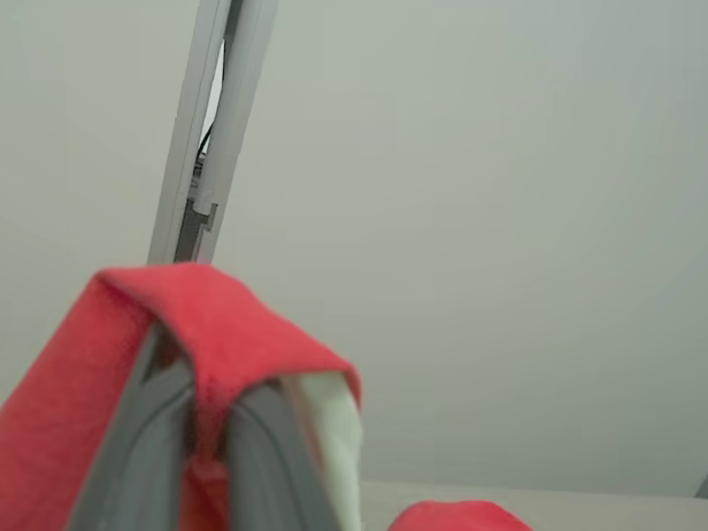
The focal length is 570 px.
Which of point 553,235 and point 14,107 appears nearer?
point 14,107

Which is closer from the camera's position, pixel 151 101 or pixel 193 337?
pixel 193 337

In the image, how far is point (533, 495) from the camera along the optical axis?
1.752 feet

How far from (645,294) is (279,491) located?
1020 millimetres

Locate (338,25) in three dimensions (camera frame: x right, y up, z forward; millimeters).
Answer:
(-18, 256, 613)

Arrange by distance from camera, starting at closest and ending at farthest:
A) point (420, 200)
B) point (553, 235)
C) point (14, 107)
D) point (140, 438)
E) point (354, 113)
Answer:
point (140, 438)
point (14, 107)
point (354, 113)
point (420, 200)
point (553, 235)

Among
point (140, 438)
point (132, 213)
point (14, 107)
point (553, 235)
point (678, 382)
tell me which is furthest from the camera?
point (678, 382)

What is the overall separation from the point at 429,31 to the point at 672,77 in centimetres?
37.0

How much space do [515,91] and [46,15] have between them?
1.774 ft

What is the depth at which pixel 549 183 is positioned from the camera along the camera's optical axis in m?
0.817

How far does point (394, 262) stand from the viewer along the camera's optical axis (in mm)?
757

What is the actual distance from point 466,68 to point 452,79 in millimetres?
20

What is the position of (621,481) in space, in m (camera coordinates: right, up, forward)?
(0.477, -0.395, 1.156)

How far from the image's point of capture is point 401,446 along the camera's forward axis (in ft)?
2.928

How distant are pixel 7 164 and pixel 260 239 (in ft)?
0.959

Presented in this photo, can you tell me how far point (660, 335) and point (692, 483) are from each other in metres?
0.428

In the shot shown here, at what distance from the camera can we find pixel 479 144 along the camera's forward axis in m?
0.745

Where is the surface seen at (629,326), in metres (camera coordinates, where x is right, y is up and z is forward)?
(0.418, -0.097, 0.997)

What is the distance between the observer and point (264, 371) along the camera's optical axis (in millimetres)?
78

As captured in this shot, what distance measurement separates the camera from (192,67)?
0.558m

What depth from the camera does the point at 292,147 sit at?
25.14 inches

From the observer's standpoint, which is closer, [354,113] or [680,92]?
[354,113]

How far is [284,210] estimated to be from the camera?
0.663 metres
